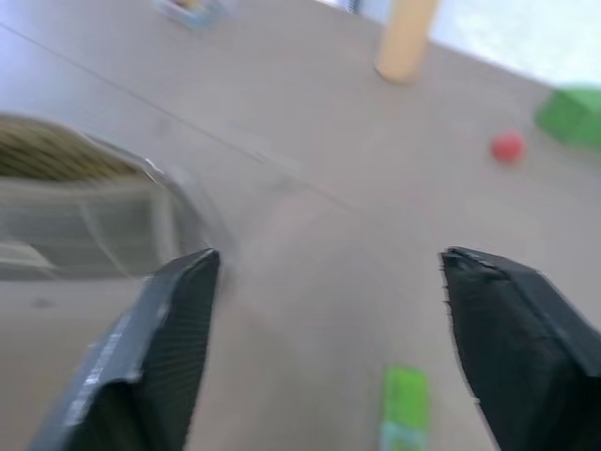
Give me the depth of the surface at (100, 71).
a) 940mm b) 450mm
b

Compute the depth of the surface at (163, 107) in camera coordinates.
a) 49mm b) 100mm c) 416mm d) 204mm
c

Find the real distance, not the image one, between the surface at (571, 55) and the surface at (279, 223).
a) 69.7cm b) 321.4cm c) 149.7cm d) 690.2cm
a

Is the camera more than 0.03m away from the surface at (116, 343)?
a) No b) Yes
b

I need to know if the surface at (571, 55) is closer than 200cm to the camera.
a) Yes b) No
a

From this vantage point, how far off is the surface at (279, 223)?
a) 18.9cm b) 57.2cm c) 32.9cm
c

